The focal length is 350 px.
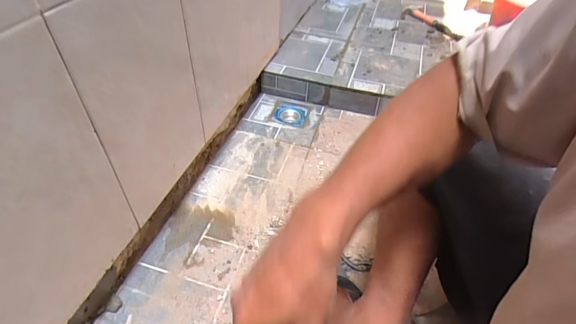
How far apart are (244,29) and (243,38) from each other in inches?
1.36

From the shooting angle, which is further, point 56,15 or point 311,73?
point 311,73

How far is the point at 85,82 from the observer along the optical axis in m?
0.450

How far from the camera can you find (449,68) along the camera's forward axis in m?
0.344

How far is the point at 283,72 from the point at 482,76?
2.760 feet

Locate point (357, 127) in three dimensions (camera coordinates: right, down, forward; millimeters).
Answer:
(205, -102, 1029)

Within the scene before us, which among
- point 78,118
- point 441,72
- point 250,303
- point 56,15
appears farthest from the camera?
point 78,118

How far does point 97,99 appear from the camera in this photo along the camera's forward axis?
1.560ft

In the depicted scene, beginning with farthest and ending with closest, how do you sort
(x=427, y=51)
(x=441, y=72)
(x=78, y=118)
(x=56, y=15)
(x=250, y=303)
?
(x=427, y=51)
(x=78, y=118)
(x=56, y=15)
(x=441, y=72)
(x=250, y=303)

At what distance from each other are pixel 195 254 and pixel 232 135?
37.6 centimetres

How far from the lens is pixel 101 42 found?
458 mm

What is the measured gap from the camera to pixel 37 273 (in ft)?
1.501

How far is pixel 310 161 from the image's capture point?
0.922m

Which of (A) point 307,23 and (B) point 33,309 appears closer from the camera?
(B) point 33,309

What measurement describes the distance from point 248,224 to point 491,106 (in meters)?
0.567

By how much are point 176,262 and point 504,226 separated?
576mm

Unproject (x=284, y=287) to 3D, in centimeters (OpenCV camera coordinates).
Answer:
(-0.3, 10.0, 27.9)

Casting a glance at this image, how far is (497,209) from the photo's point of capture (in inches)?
18.89

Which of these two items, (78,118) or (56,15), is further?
(78,118)

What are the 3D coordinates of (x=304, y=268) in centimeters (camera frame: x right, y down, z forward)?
(1.3, 8.5, 27.7)

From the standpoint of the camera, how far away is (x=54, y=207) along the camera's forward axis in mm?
450

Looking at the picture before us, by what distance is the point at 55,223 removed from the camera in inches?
18.19

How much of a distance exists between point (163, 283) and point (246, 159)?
1.216ft
